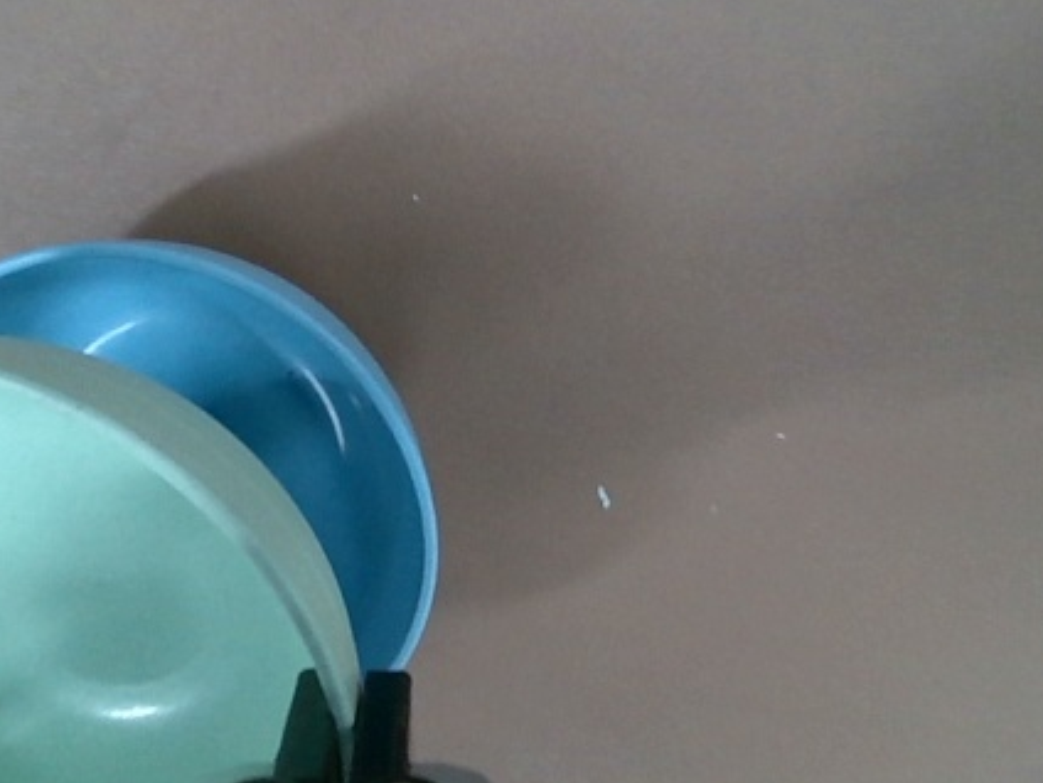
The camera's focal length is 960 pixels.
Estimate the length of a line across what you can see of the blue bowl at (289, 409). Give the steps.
Real size ≈ 11.0 cm
Edges: (24, 254), (440, 558)
Apparent size = √((440 - 24)² + (558 - 254)²) = 515 px
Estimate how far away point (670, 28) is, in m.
0.21
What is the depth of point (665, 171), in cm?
22.4
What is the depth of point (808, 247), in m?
0.23
